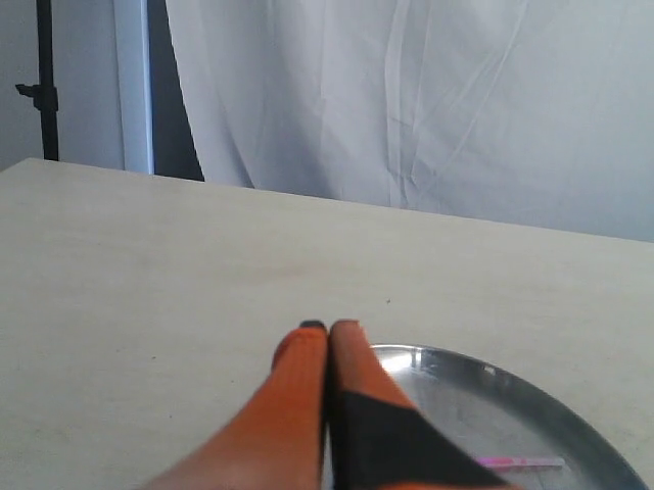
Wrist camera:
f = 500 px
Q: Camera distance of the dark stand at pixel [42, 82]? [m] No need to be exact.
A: 0.71 m
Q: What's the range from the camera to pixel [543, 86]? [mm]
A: 733 mm
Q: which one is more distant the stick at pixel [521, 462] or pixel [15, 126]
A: pixel [15, 126]
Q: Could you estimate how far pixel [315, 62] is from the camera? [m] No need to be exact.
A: 0.74 m
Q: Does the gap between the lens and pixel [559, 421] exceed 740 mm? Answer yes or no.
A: no
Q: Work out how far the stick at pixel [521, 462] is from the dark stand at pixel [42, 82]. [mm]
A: 731 mm
